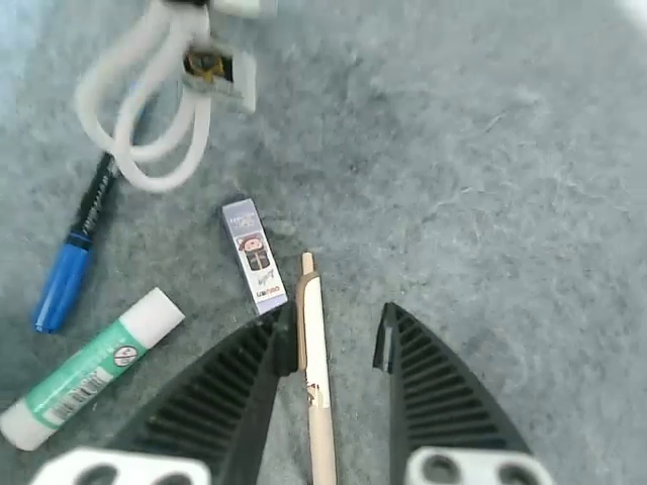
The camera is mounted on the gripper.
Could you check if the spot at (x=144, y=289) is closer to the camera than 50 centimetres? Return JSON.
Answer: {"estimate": true}
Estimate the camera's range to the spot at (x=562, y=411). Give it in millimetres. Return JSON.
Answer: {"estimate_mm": 250}
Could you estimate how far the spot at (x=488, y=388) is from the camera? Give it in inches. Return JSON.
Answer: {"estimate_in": 9.7}
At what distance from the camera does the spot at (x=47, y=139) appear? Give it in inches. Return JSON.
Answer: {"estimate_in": 9.3}
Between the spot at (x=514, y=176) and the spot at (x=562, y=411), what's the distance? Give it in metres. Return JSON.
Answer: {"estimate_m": 0.138}
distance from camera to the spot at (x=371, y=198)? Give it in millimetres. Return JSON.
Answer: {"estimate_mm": 261}
